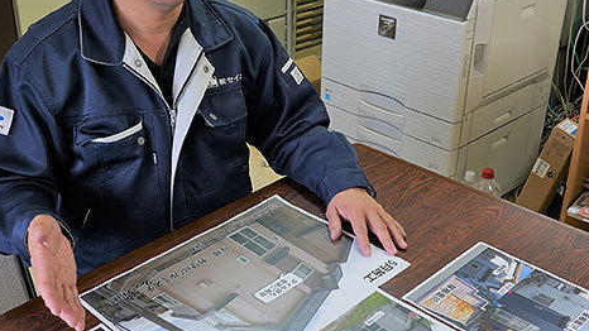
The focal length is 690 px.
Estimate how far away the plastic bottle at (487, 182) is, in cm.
246.5
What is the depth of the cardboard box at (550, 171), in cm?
243.6
